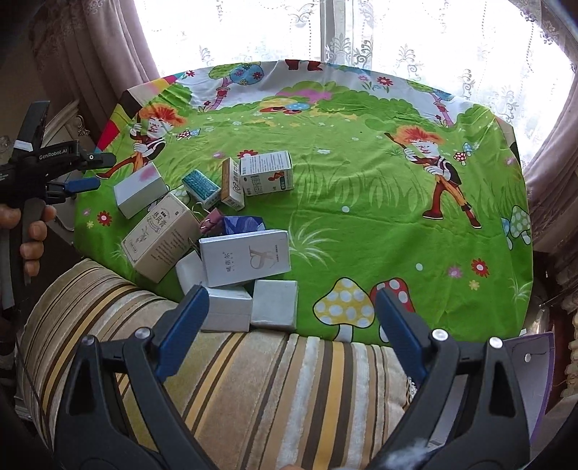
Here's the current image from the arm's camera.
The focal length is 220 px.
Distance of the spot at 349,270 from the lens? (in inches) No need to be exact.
9

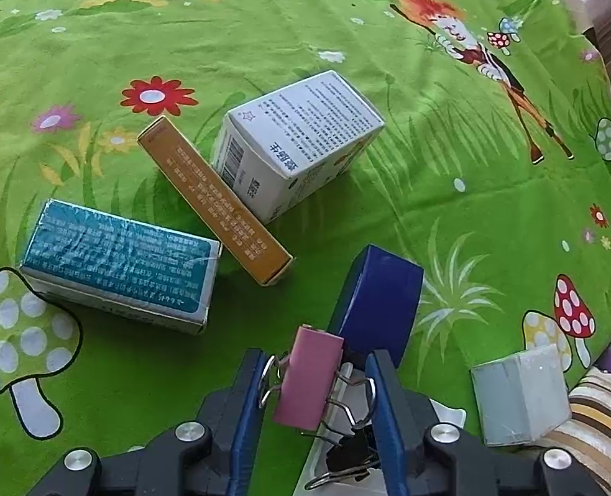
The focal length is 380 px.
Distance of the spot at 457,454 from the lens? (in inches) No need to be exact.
3

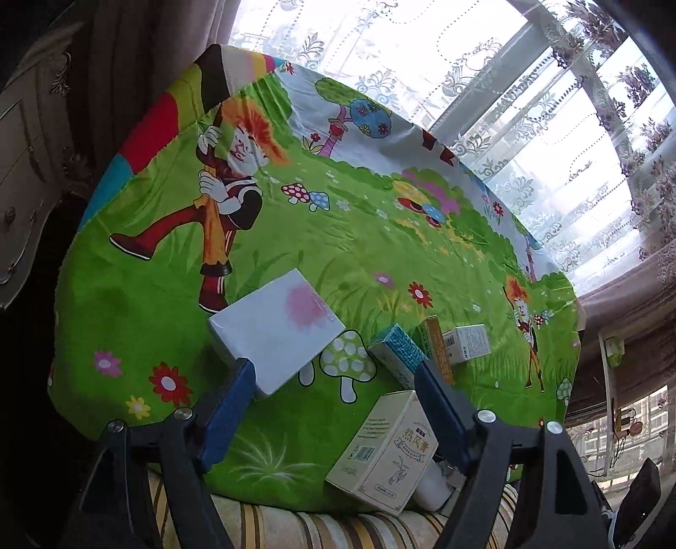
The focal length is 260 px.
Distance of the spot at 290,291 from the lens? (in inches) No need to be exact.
8

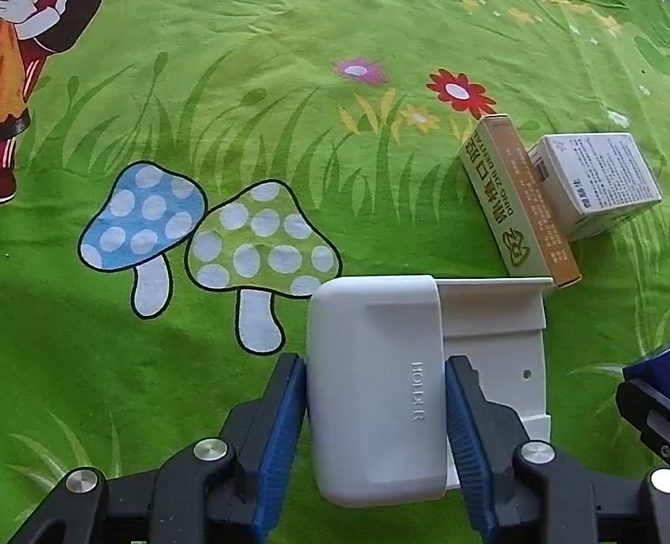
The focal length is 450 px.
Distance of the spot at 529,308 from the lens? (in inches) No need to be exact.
6

